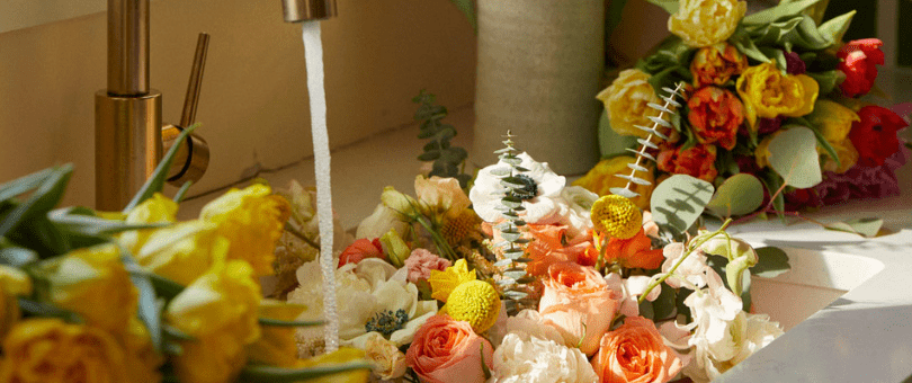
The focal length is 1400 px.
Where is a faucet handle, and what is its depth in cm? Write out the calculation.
Pixel: (195, 143)
Edge pixels: (180, 185), (200, 33)
Span in pixels = √((200 - 180)² + (185 - 33)²) = 153 px
Actual span ≈ 12.8 cm
Distance = focal length · actual span / span in pixels = 1400 · 12.8 / 153 = 117.1 cm
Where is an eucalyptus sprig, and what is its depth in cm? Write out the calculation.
Pixel: (513, 228)
Edge pixels: (509, 131), (516, 309)
Span in pixels = √((516 - 509)² + (309 - 131)²) = 178 px
Actual span ≈ 12.9 cm
Distance = focal length · actual span / span in pixels = 1400 · 12.9 / 178 = 101.5 cm
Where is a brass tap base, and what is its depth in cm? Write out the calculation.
Pixel: (125, 145)
Edge pixels: (113, 210), (134, 96)
Span in pixels = √((134 - 113)² + (210 - 96)²) = 116 px
Actual span ≈ 8.9 cm
Distance = focal length · actual span / span in pixels = 1400 · 8.9 / 116 = 107.4 cm
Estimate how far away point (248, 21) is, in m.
1.356
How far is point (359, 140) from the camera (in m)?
1.560
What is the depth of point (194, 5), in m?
1.279
